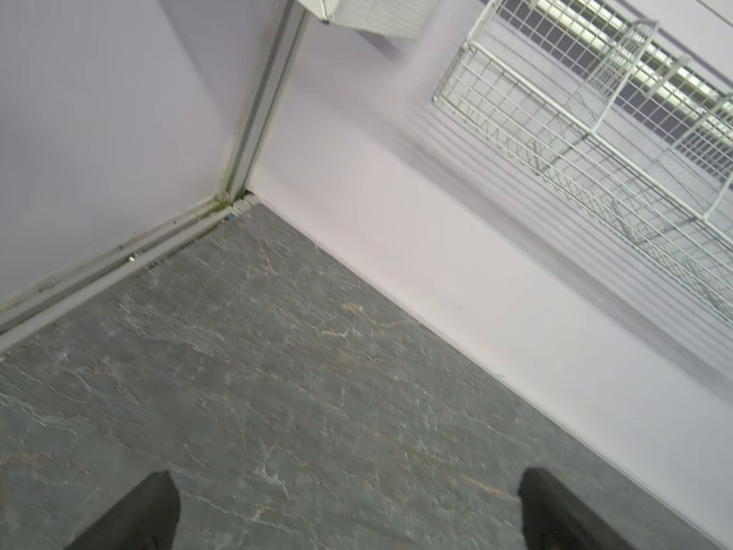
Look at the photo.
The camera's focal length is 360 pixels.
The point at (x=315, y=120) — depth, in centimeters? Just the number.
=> 52.3
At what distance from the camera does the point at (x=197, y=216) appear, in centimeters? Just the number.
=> 49.7
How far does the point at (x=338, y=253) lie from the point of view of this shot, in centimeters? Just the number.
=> 58.1
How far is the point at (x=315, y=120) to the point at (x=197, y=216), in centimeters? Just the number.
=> 20.9
